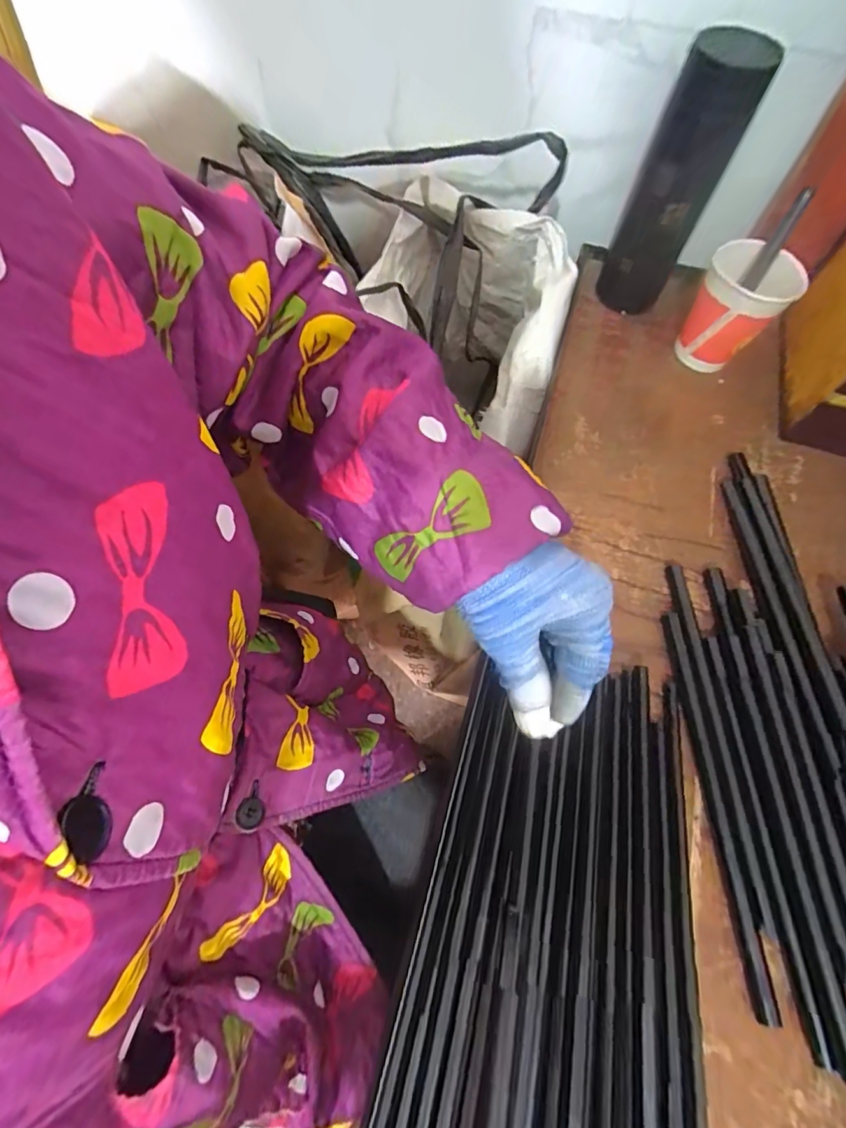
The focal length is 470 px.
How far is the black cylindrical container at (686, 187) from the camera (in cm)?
41.5
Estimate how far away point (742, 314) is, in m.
0.39
